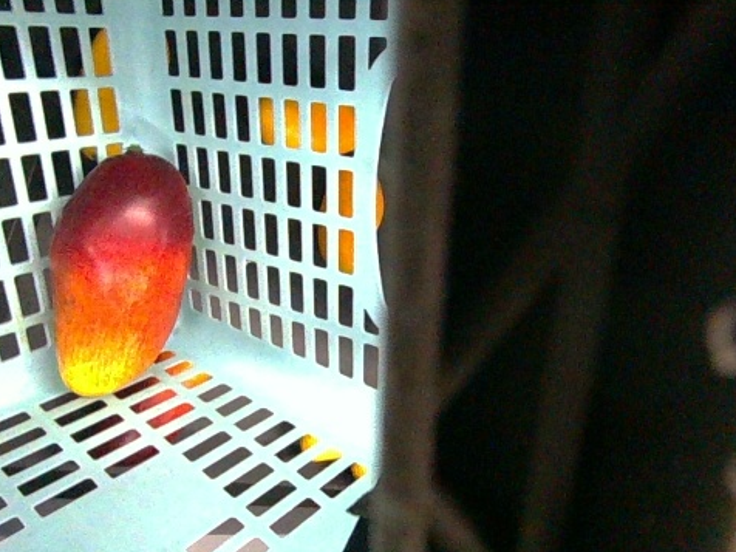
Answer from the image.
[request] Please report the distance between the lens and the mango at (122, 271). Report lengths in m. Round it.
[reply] 0.28
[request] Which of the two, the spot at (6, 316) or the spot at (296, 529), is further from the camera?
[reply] spot at (6, 316)
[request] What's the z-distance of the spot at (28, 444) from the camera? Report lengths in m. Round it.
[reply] 0.28
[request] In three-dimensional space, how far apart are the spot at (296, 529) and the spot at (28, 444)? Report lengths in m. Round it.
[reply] 0.13
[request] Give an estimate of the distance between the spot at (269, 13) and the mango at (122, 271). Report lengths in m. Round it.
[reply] 0.13
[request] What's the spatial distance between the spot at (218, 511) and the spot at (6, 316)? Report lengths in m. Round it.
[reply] 0.14
